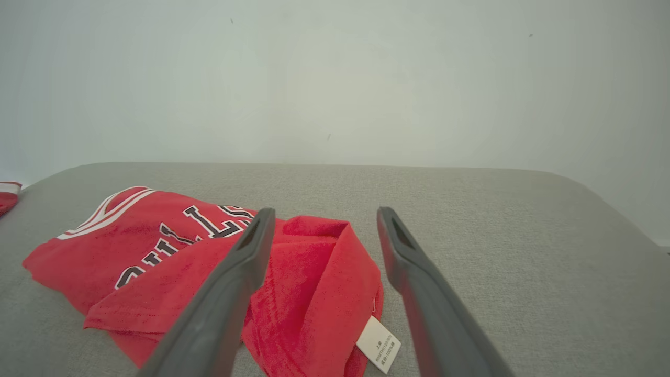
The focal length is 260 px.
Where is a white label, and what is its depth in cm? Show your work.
Position in the image: (377, 344)
Edges: (363, 330), (393, 359)
Apparent size = sqrt((393 - 363)**2 + (359 - 330)**2) = 42 px
Real size ~ 3.1 cm
Depth = focal length * real size / apparent size = 260 * 3.1 / 42 = 19.2 cm
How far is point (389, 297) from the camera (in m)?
0.225
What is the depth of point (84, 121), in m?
0.679
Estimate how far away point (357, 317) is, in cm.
18.6
